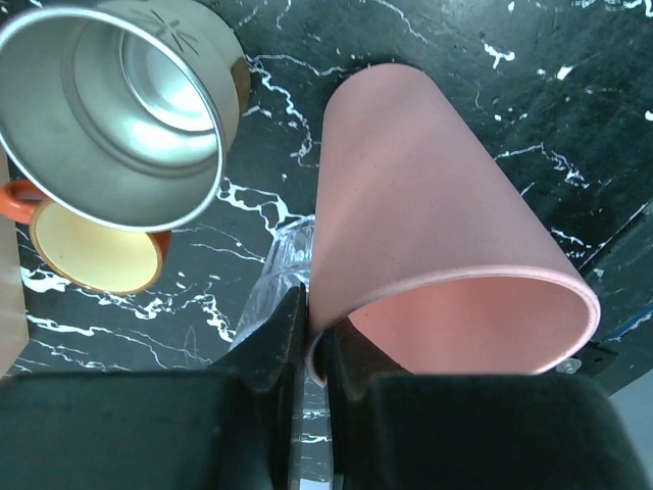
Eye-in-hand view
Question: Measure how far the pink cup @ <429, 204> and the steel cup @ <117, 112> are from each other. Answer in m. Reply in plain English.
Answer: About 0.162m, straight-line.

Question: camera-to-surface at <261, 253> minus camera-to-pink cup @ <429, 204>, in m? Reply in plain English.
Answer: The surface at <261, 253> sits 0.164m further back.

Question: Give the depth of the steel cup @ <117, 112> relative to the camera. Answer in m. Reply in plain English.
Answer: Approximately 0.192m.

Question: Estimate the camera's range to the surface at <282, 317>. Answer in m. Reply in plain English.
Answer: It's roughly 0.110m from the lens.

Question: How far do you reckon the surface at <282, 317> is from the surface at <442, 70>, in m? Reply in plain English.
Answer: They're about 0.151m apart.

